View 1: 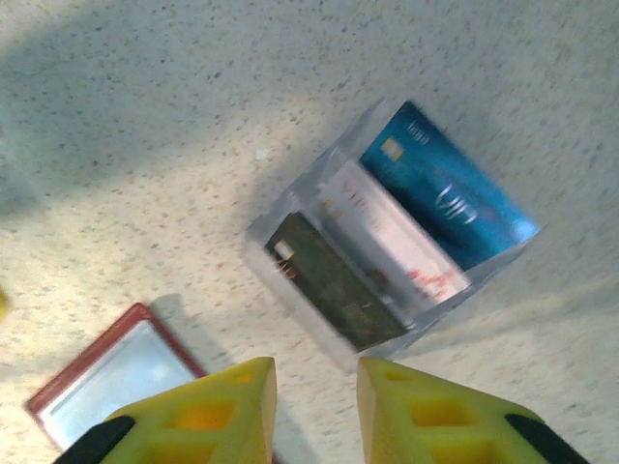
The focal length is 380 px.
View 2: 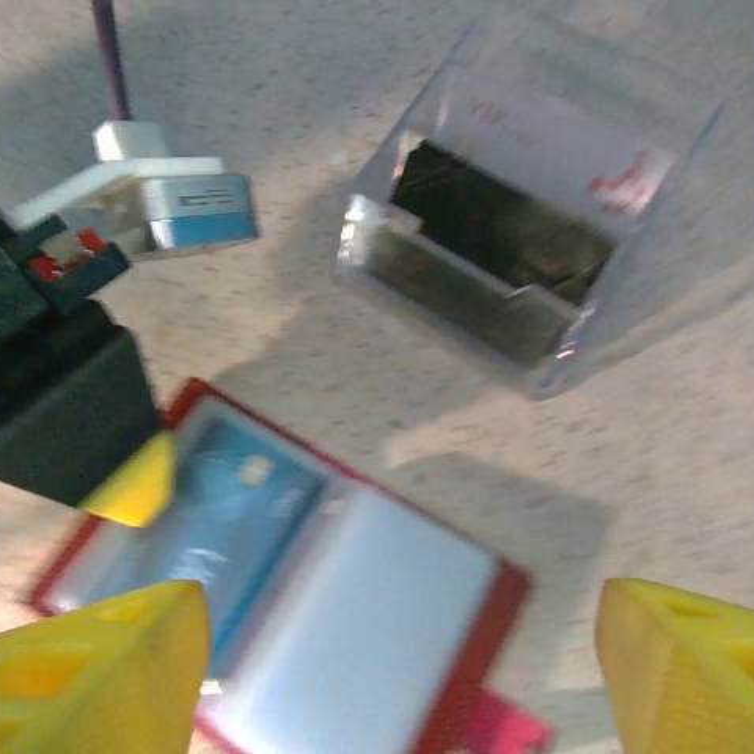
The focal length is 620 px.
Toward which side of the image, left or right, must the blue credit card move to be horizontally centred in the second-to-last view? left
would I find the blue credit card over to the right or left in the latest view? left
